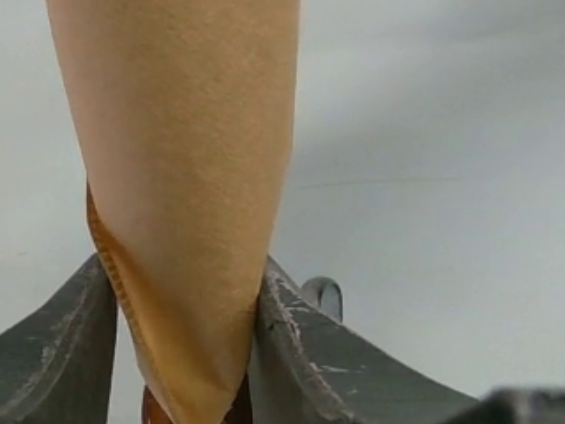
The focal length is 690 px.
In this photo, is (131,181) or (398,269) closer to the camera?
(131,181)

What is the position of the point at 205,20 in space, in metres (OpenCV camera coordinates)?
(-0.011, -0.026, 0.094)

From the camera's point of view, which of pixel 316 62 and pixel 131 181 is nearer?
pixel 131 181

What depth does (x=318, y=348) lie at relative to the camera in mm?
95

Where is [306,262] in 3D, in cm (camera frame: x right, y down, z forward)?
(1.6, 3.6, 51.2)

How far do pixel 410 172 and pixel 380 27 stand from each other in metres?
0.12

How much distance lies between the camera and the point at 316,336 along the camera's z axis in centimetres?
9.9

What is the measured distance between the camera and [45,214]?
0.60 meters

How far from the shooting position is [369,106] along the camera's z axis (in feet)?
1.75

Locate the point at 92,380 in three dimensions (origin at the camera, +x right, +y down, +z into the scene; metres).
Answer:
(-0.031, 0.028, 0.111)

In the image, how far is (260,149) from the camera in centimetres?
11.0

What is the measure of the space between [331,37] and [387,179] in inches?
5.15

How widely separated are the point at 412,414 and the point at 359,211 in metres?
0.44

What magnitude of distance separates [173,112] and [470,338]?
40.1 cm

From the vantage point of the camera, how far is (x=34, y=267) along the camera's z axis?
0.59m

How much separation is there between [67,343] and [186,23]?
0.154 ft

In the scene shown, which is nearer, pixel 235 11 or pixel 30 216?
pixel 235 11

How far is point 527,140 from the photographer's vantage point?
49.1 cm

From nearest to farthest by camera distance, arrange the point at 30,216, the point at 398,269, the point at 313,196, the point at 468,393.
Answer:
1. the point at 468,393
2. the point at 398,269
3. the point at 313,196
4. the point at 30,216

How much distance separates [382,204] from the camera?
50.8cm

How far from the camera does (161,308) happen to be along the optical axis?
123 millimetres

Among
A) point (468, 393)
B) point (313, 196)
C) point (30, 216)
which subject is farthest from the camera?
point (30, 216)
